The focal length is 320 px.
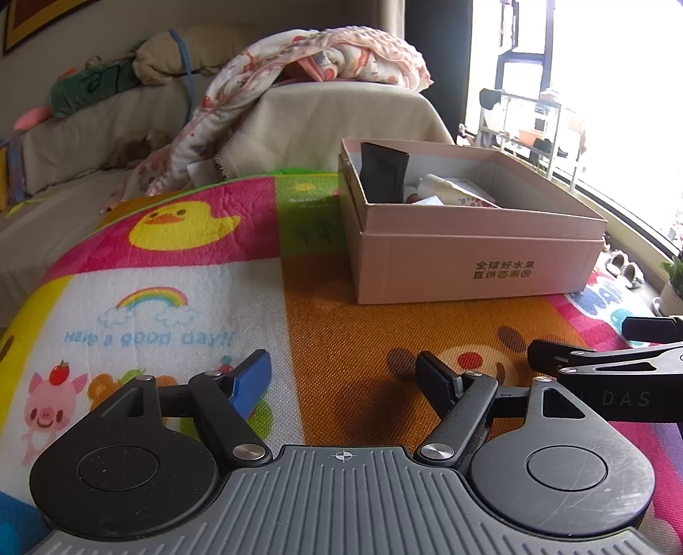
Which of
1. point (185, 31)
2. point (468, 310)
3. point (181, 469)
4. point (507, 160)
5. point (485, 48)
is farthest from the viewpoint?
point (485, 48)

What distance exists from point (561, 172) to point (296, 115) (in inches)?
89.68

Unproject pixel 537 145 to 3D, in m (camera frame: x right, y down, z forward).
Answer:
(1.340, -0.937, 1.749)

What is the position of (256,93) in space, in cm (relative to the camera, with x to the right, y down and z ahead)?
(-12.8, -28.1, 40.7)

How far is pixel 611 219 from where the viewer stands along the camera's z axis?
145.6 cm

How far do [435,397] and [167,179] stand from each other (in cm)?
50.3

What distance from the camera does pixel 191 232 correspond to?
283mm

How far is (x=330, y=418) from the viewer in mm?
139

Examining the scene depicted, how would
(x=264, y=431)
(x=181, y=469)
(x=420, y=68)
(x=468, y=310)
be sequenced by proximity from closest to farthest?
(x=181, y=469) → (x=264, y=431) → (x=468, y=310) → (x=420, y=68)

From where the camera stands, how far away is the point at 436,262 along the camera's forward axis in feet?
0.615

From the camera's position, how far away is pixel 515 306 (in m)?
0.204

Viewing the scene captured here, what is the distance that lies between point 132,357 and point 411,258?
0.176 m

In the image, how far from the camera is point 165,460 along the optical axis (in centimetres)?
5.2

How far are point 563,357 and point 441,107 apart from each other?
3.271ft

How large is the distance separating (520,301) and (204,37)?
112.5cm

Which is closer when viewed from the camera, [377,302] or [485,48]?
[377,302]

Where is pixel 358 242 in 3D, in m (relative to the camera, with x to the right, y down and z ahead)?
(0.010, -0.023, 0.188)

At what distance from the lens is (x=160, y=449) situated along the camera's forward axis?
2.16 inches

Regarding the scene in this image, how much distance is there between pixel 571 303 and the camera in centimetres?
20.6

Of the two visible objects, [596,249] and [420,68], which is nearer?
[596,249]

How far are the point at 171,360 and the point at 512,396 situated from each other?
0.166 metres

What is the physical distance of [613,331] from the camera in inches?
7.01

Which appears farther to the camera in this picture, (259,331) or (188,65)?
(188,65)
